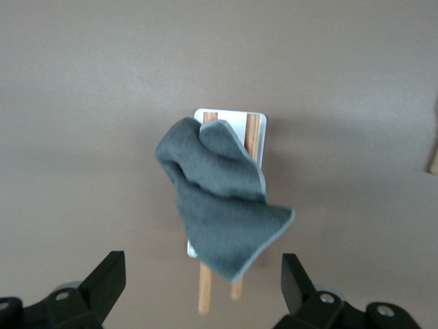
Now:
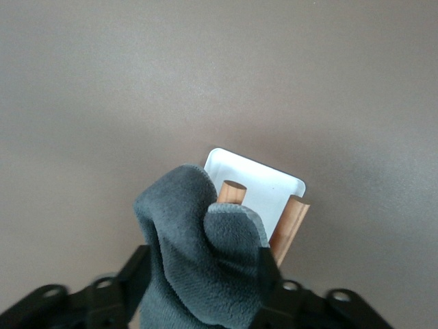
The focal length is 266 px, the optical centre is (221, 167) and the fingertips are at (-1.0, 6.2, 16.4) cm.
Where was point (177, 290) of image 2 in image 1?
[195, 179]
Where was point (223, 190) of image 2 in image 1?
[205, 118]
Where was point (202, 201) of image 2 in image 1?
[196, 129]
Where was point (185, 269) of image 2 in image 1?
[196, 163]
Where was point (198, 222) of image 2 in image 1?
[196, 138]
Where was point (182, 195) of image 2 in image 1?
[183, 130]
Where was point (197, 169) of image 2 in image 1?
[188, 117]
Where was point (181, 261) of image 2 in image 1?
[193, 160]
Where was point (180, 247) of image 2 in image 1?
[190, 153]
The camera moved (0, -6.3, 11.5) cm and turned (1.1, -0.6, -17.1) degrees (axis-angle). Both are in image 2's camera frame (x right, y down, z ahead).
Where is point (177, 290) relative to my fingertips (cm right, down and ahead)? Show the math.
Same point in image 1: (195, 179)
Lens distortion: small
Without the rotation = (195, 179) rotated by (-1.1, 0.6, 17.1) degrees = (195, 176)
Shift in y = 176 - 290 = -114 px
Pixels from centre = 176 - 167 = 9 px
Depth = (focal length * move down - pixels from centre * move ahead) / shift = (266 * (-6.3) - 9 * 11.5) / (-114) = (-1675.8 - 103.5) / (-114) = -1779.3 / (-114) = 15.6 cm
Right of the camera = (x - centre x) * depth / focal length = (177 - 221) * 15.6 / 266 = -2.6 cm
Down from the camera = (y - centre y) * depth / focal length = (290 - 167) * 15.6 / 266 = 7.2 cm
From the fingertips = (right, down, depth) - fingertips = (-2.6, 7.2, 15.6) - (-1.0, 6.2, 16.4) = (-1.6, 1.0, -0.8) cm
Between the fingers? yes
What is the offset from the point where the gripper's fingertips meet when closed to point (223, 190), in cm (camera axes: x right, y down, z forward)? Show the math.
Same point in image 1: (205, 118)
Lens distortion: small
Without the rotation = (205, 118) rotated by (-1.1, 0.6, 17.1) degrees = (222, 121)
Shift in y = 121 - 190 = -69 px
Pixels from centre = 121 - 167 = -46 px
Depth = (focal length * move down - pixels from centre * move ahead) / shift = (266 * (-6.3) - (-46) * 11.5) / (-69) = (-1675.8 - (-529)) / (-69) = -1146.8 / (-69) = 16.6 cm
Right of the camera = (x - centre x) * depth / focal length = (223 - 221) * 16.6 / 266 = 0.1 cm
Down from the camera = (y - centre y) * depth / focal length = (190 - 167) * 16.6 / 266 = 1.4 cm
From the fingertips = (right, down, depth) - fingertips = (0.1, 1.4, 16.6) - (-1.0, 6.2, 16.4) = (1.1, -4.8, 0.2) cm
Between the fingers? no
